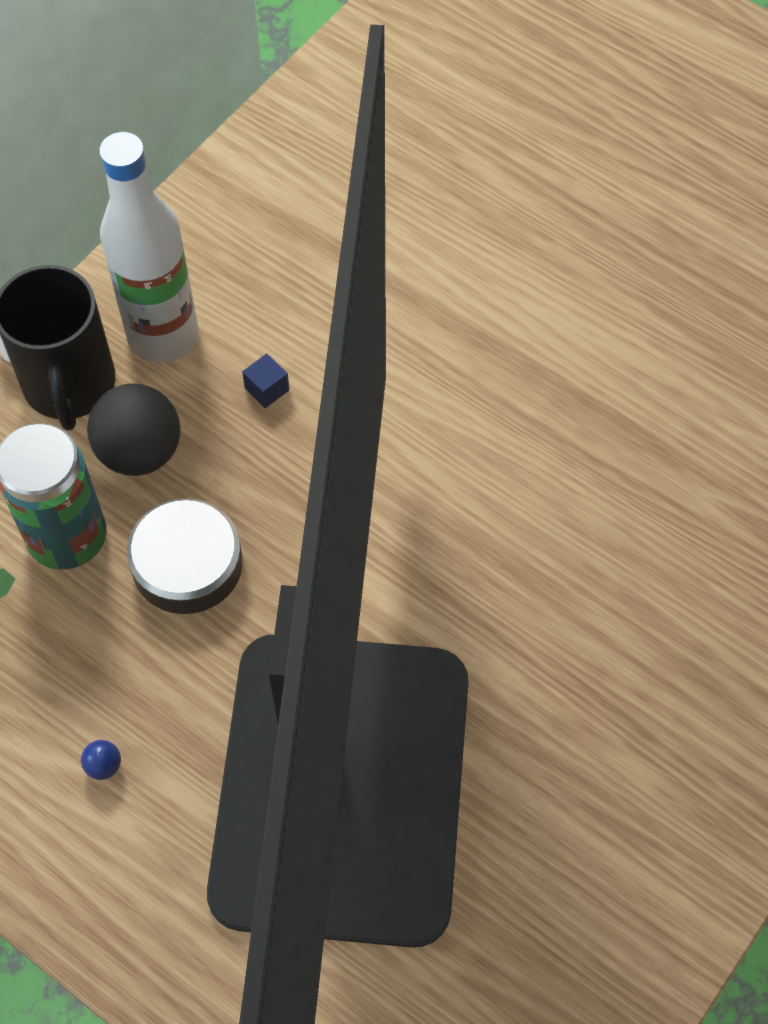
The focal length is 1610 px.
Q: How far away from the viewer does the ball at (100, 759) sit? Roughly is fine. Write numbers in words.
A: One hundred fourteen centimetres.
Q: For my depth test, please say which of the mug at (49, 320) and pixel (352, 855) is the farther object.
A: The mug at (49, 320).
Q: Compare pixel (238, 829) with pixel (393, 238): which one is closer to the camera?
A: Pixel (238, 829).
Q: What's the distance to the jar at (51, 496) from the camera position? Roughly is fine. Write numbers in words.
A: One hundred thirteen centimetres.
